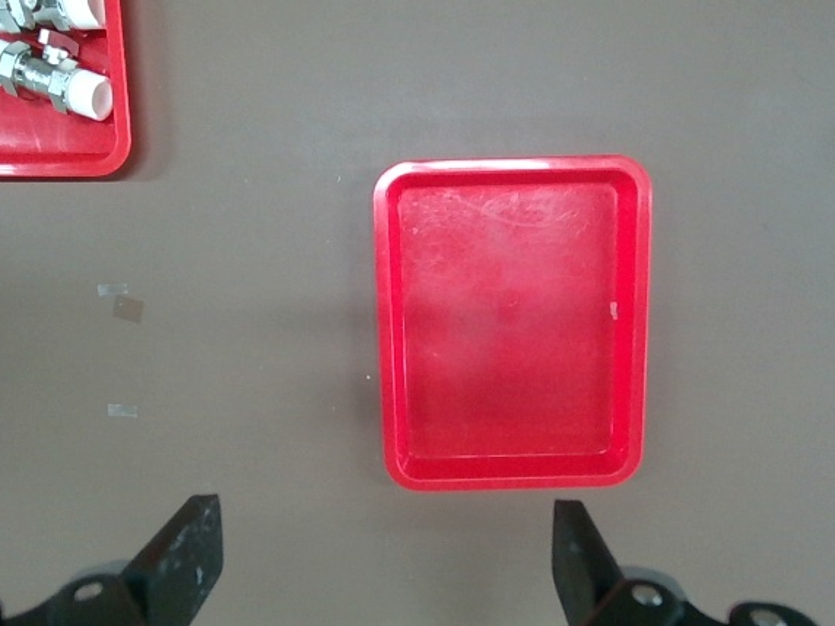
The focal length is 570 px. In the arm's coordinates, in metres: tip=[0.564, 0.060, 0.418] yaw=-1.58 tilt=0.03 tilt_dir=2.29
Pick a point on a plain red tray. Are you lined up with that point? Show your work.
Plain red tray: at (516, 260)
Where the gripper would land: (423, 309)
Error right in the picture ≈ 0.095 m
Error up in the picture ≈ 0.049 m
Picture right, in the arm's axes = (cos(yaw), sin(yaw)) = (cos(-1.58), sin(-1.58)) = (-0.009, -1.000)
Picture up, in the arm's axes = (-sin(yaw), cos(yaw)) = (1.000, -0.009)
Move = error right × picture right + error up × picture up = 0.095 × (-0.009, -1.000) + 0.049 × (1.000, -0.009) = (0.048, -0.095) m
Target = tip + move = (0.564, 0.060) + (0.048, -0.095) = (0.612, -0.035) m
Distance to move = √(0.048² + (-0.095)²) = 0.106 m
Lined up (within 0.02 m)? 0.106 ≥ 0.02, so no
